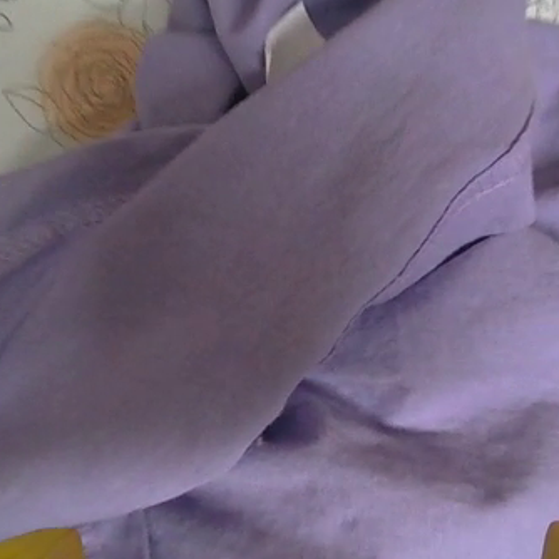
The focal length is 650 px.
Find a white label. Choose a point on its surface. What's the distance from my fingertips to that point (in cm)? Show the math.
Where the fingertips would meet: at (314, 554), depth ≈ 9.4 cm
White label: at (295, 32), depth ≈ 16.9 cm
Ahead = object depth - fingertip depth = 16.9 - 9.4 = 7.5 cm
Right of the fingertips ≈ -0.4 cm
Down from the fingertips ≈ -10.8 cm
Total distance = √(ahead² + right² + down²) = √(7.5² + (-0.4)² + (-10.8)²) = 13.2 cm
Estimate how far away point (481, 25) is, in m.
0.161
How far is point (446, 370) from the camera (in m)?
0.165
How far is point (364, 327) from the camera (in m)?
0.169
